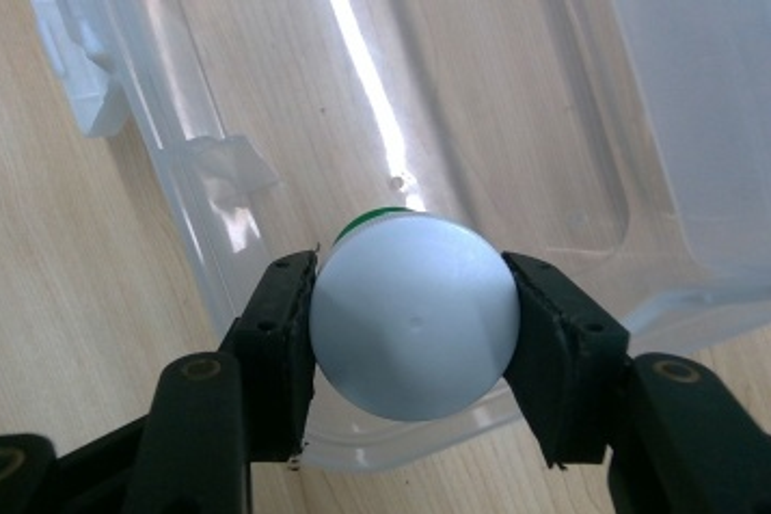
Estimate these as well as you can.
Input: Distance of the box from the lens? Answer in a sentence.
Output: The distance between the camera and the box comes out to 22.8 cm.
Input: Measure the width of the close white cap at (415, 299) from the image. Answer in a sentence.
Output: A gripper closing on the close white cap at (415, 299) needs an opening of about 4.0 cm.
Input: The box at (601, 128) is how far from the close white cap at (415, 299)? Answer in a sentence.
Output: The estimated distance from the box at (601, 128) to the close white cap at (415, 299) is 19.0 cm.
